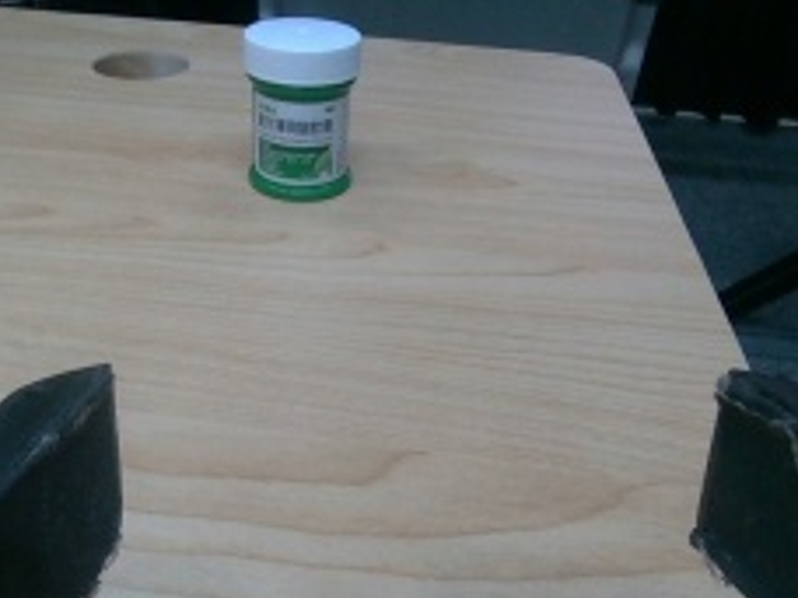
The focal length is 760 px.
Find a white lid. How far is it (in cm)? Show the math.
Position in the image: (302, 54)
Edges: (246, 52), (358, 52)
Span in the image = 358 - 246 = 112 px
True span ≈ 3.7 cm
Depth = focal length * true span / span in the image = 760 * 3.7 / 112 = 25.1 cm
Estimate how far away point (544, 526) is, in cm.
16.6
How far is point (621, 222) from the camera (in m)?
0.279
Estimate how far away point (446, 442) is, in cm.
18.4
